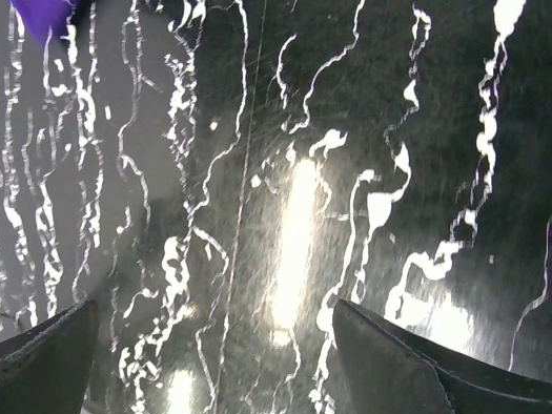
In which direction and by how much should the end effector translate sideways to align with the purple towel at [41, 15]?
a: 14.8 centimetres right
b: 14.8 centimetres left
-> b
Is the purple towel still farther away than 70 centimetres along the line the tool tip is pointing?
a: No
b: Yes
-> a
